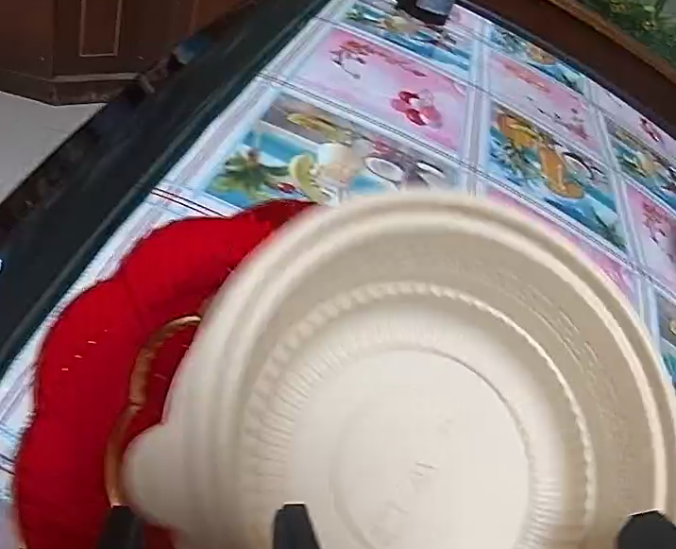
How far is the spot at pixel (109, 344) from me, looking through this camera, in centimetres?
The spot at pixel (109, 344) sits about 15.9 cm away.
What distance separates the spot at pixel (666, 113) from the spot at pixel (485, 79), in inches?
I get 41.8 in.
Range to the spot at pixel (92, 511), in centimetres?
It's roughly 12.8 cm from the lens.
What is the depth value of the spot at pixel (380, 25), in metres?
About 0.522 m.
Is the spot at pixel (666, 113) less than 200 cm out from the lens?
Yes
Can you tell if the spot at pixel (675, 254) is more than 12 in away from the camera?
Yes
